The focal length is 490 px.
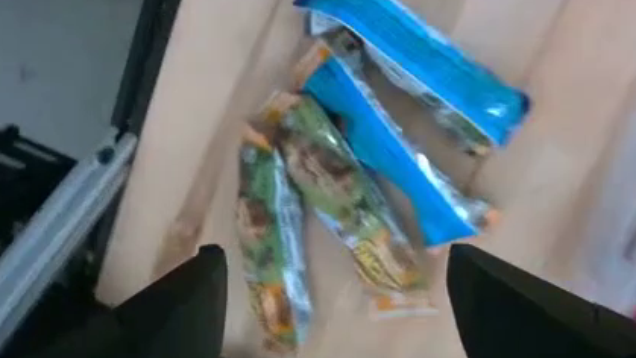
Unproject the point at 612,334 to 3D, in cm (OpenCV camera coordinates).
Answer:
(4.0, 2.1, 6.7)

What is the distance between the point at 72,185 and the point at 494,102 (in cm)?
22.0

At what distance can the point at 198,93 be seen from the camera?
274mm

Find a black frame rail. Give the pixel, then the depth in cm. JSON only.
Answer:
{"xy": [157, 35], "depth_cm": 27.2}

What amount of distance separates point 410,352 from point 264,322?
3.28 inches

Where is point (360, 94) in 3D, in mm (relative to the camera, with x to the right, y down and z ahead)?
(20, -40, 237)

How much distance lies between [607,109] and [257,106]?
0.577ft

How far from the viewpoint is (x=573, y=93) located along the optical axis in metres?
0.244

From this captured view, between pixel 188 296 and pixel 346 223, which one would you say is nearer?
pixel 188 296

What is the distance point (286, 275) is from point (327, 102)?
9.4 centimetres

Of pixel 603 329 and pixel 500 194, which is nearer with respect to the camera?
pixel 603 329

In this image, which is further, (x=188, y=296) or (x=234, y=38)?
(x=234, y=38)

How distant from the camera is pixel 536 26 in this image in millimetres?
242

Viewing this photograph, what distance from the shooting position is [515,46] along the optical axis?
245 mm

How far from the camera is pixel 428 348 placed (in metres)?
0.275

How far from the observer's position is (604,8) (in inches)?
9.32

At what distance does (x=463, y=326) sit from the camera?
0.328 ft

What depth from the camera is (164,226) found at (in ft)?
0.949
